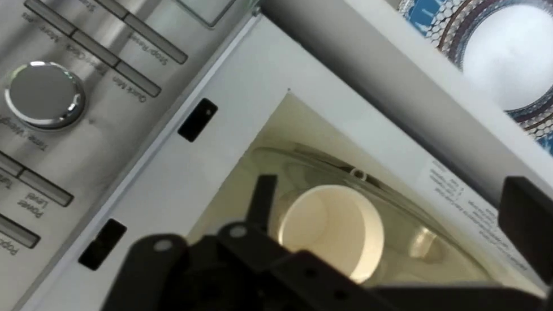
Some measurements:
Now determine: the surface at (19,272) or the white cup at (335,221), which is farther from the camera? the white cup at (335,221)
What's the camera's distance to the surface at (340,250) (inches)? 14.9 in
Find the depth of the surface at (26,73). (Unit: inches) 7.0 in
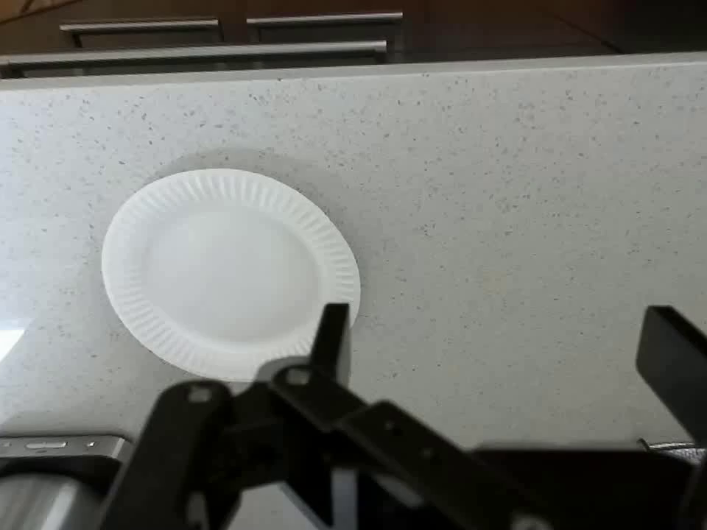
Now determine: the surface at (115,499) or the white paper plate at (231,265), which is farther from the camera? the white paper plate at (231,265)
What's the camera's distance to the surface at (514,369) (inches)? 22.6 in
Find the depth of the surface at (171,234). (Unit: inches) 19.0 in
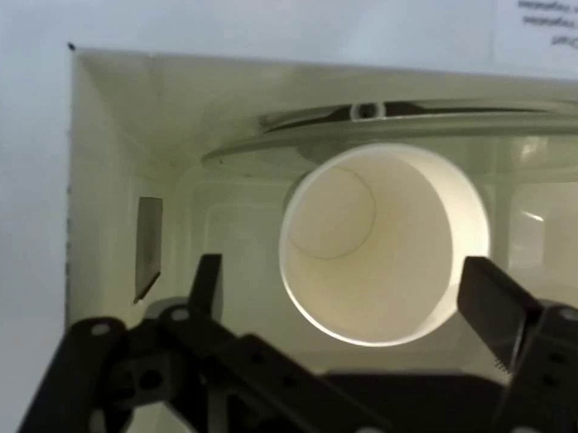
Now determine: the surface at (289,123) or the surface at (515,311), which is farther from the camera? the surface at (289,123)
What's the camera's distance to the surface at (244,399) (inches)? 3.3 in
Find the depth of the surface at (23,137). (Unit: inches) 4.0 in
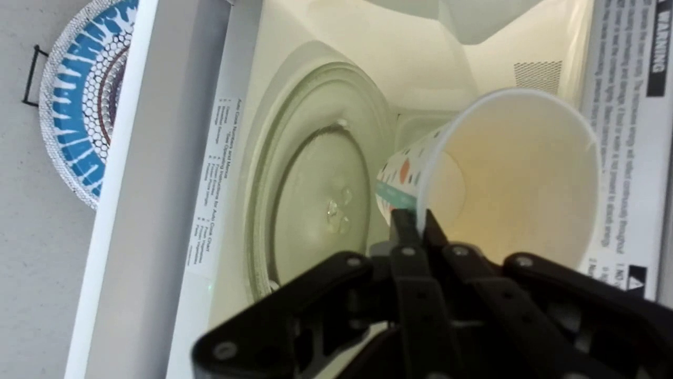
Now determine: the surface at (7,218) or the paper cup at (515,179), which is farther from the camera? the surface at (7,218)
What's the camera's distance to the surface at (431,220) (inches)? 6.0 in
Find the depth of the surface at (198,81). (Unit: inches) 11.2 in
